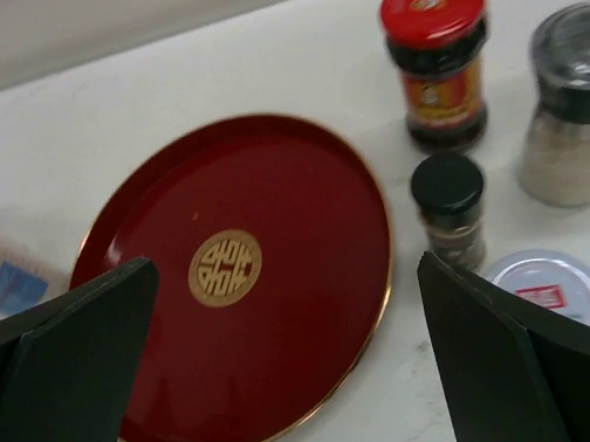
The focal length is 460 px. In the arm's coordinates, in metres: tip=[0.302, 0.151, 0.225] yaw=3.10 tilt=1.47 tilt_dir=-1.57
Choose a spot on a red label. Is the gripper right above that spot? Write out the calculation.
Red label: pixel (548, 296)
Going straight down, the gripper lands at: (404, 391)
Offset right in the picture ≈ 0.089 m
Offset up in the picture ≈ 0.019 m
Picture right, in the arm's axes = (cos(yaw), sin(yaw)) = (cos(3.10), sin(3.10)) = (-0.999, 0.042)
Picture up, in the arm's axes = (-sin(yaw), cos(yaw)) = (-0.042, -0.999)
Move = offset right × picture right + offset up × picture up = 0.089 × (-0.999, 0.042) + 0.019 × (-0.042, -0.999) = (-0.090, -0.015) m
New position = tip + move = (0.302, 0.151) + (-0.090, -0.015) = (0.212, 0.136) m
Distance to move = √((-0.090)² + (-0.015)²) = 0.091 m
Lined up (within 0.02 m)? 0.091 ≥ 0.02, so no
